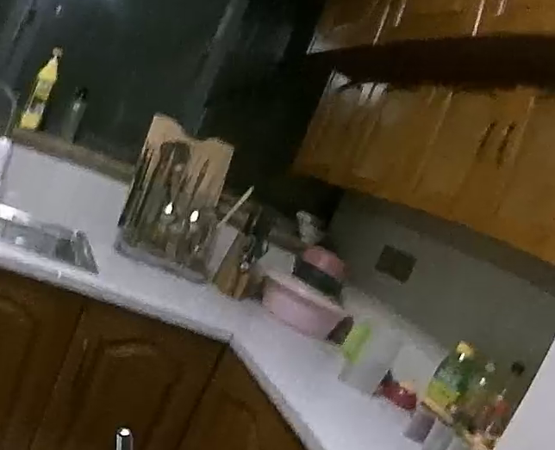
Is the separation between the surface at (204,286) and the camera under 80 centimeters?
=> No
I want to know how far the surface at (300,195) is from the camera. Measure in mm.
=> About 2036 millimeters
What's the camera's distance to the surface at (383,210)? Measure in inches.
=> About 74.7 inches
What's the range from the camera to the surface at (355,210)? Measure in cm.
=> About 203.3 centimeters
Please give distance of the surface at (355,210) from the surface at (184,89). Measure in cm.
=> About 76.1 centimeters
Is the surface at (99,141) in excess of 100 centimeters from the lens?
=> Yes
